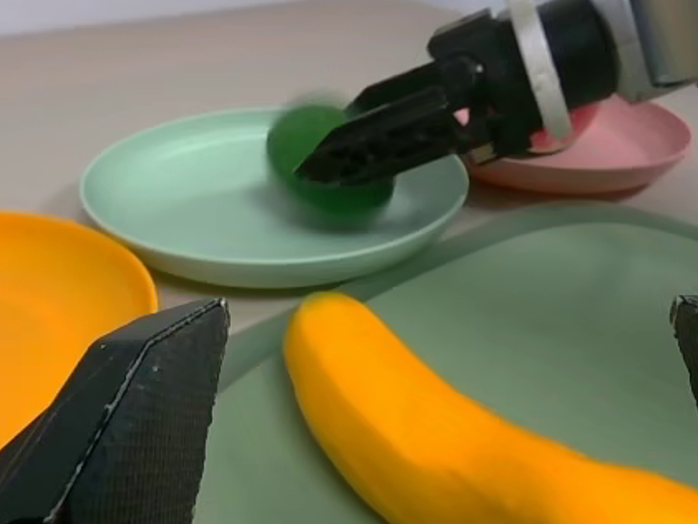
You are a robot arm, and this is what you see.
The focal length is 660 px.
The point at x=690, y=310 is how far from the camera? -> Around 9.3 centimeters
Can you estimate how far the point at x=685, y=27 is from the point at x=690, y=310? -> Around 19.8 centimeters
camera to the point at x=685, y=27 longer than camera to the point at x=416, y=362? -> Yes
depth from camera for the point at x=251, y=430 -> Around 21.1 centimeters
